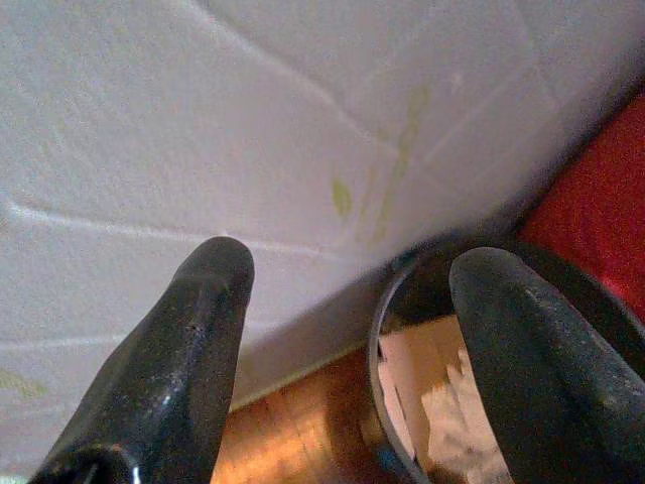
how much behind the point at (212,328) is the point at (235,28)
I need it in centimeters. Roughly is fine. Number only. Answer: 7
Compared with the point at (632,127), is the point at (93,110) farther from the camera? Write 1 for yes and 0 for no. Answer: 0
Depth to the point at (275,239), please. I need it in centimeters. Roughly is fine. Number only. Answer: 27
